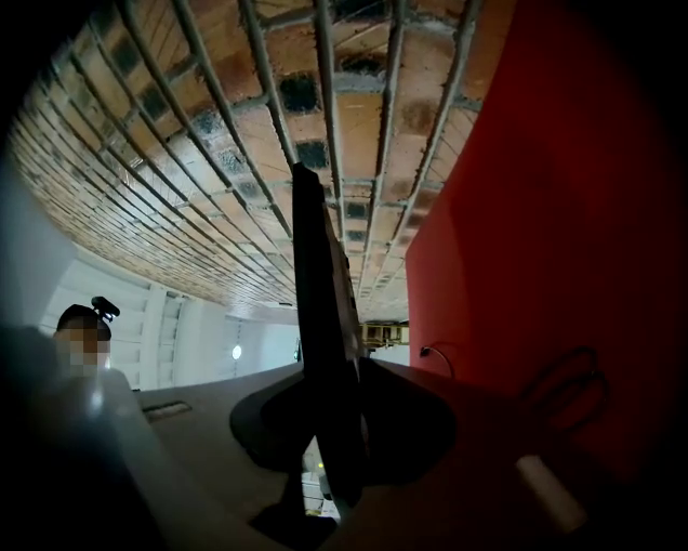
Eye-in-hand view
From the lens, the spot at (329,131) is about 152 millimetres away.
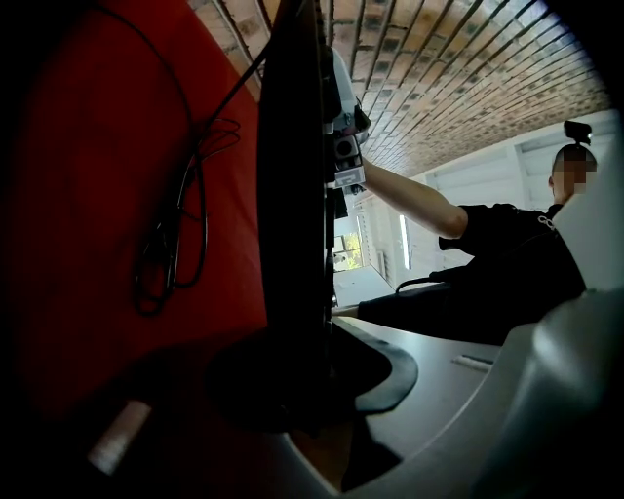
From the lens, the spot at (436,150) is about 901 millimetres away.
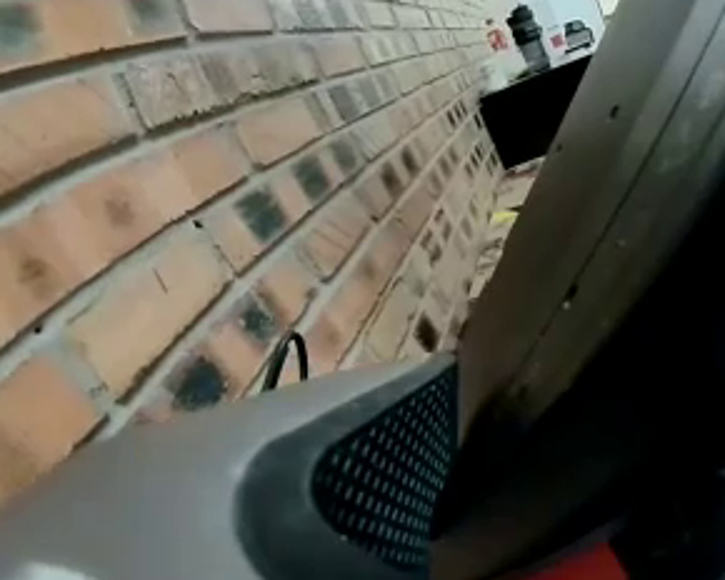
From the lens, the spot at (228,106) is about 316 millimetres away.
